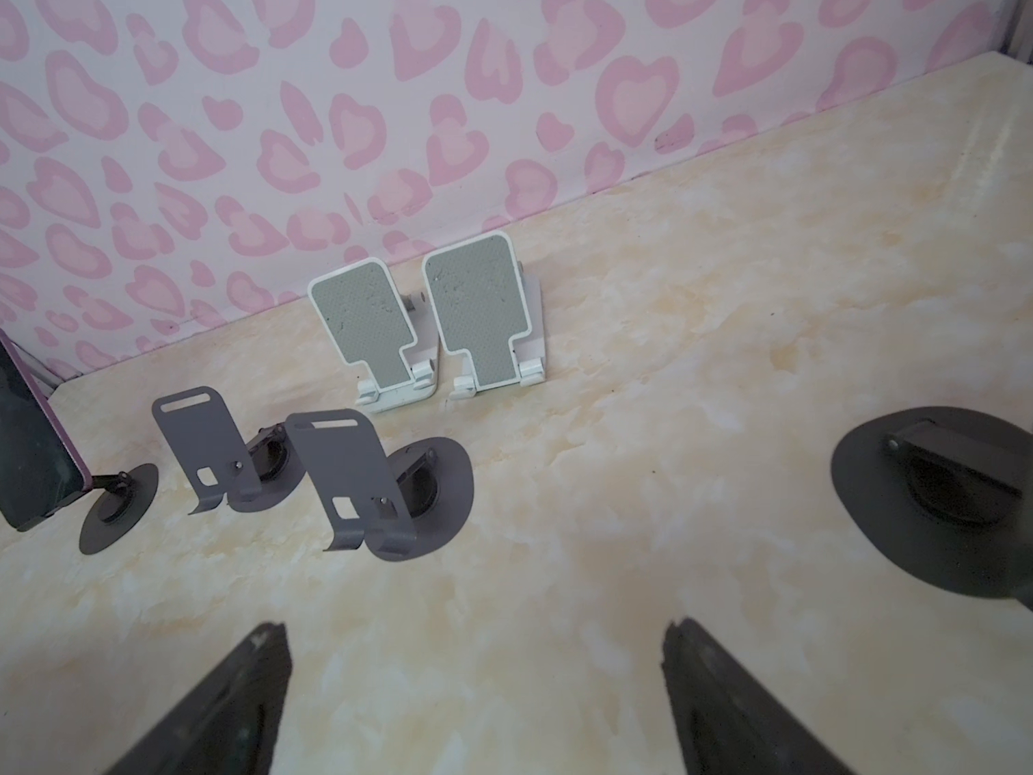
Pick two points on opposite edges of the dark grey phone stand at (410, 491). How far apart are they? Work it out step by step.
Actual size ≈ 10.0 cm
Edge pixels: (310, 475), (472, 502)
Size in the image = sqrt((472 - 310)^2 + (502 - 475)^2) = 164 px
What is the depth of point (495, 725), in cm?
21.3
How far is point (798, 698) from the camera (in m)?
0.181
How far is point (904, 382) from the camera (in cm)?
23.8
